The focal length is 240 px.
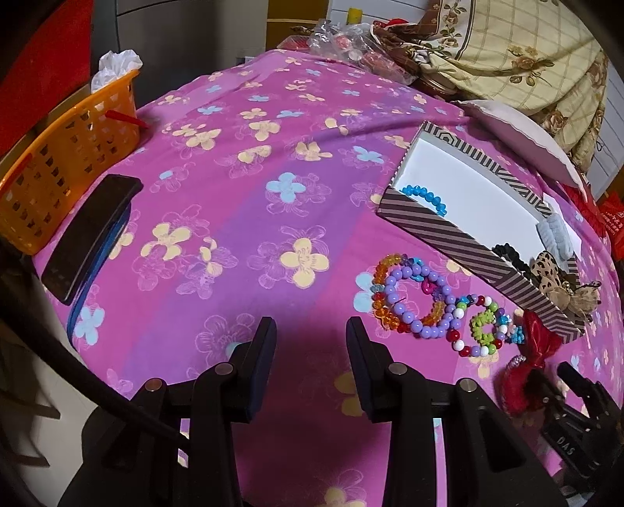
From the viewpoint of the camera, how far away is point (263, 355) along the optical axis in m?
0.090

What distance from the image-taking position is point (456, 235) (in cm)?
18.8

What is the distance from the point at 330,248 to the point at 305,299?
51 millimetres

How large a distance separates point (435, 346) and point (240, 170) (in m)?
0.251

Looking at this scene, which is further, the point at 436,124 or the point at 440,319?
the point at 436,124

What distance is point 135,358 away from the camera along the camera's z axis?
0.432 feet

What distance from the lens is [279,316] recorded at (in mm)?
166

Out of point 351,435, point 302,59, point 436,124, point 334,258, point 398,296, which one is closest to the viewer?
point 351,435

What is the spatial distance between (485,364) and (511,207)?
274 millimetres

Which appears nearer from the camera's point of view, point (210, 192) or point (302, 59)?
point (210, 192)

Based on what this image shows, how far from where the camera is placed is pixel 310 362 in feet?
0.498

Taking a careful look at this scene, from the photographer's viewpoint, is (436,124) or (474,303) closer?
(474,303)

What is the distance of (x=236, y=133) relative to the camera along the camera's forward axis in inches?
10.25

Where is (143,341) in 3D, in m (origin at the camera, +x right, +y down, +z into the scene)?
(-0.127, 0.059, 0.140)

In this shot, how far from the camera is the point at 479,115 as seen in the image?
16.31 inches

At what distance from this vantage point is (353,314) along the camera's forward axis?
0.173m

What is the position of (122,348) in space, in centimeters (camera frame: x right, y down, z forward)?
(-14.7, 6.7, 13.3)

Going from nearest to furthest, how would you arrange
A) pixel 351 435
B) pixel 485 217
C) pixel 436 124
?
pixel 351 435
pixel 485 217
pixel 436 124

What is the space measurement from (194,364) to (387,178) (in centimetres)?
26.5

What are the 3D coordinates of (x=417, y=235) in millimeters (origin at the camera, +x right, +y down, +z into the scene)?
(102, -25, 217)

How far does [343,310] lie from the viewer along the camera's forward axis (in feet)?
0.571

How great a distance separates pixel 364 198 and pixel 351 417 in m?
0.199

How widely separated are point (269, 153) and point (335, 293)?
0.572 feet
